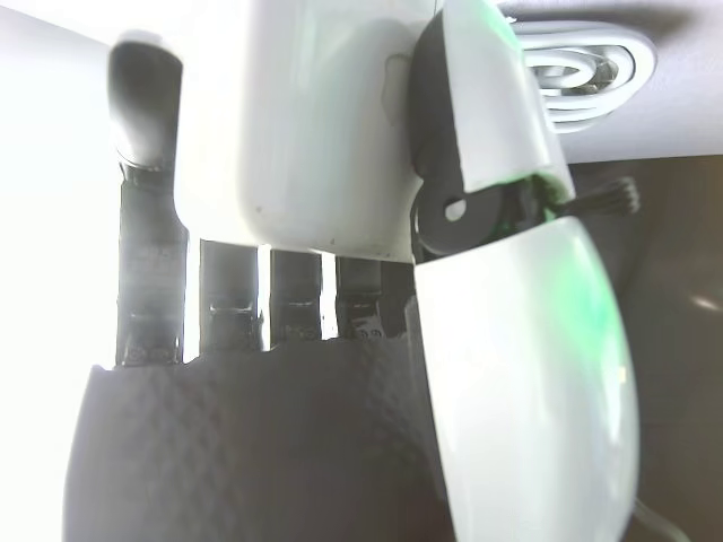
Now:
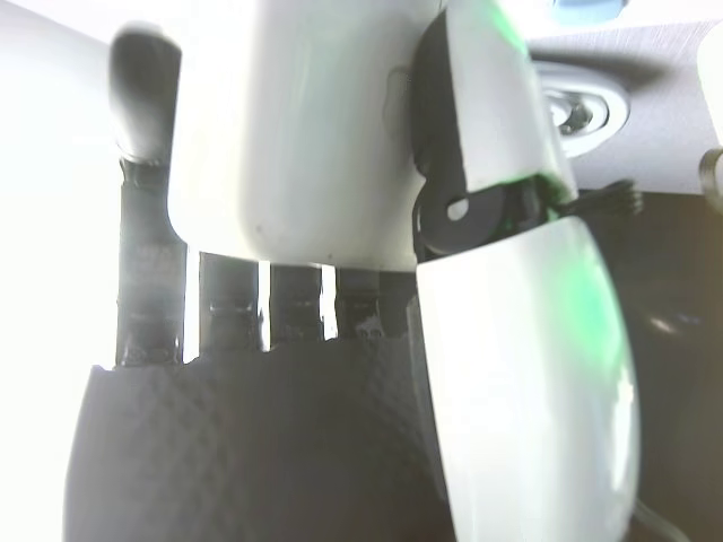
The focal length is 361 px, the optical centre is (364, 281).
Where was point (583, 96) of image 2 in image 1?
[607, 49]
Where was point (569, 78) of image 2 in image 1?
[592, 33]
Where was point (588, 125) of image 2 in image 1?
[613, 81]
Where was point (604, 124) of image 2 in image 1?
[631, 78]
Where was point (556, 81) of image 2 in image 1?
[578, 37]
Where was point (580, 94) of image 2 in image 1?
[604, 47]
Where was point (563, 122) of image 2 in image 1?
[587, 81]
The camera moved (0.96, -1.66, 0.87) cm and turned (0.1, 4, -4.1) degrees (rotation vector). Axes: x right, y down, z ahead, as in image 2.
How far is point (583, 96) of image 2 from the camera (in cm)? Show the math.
In image 1: (607, 49)
Lens distortion: too large to triangulate
Depth ≈ 18.7 cm
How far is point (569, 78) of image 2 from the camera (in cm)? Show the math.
In image 1: (592, 33)
Lens distortion: too large to triangulate
Depth ≈ 17.3 cm
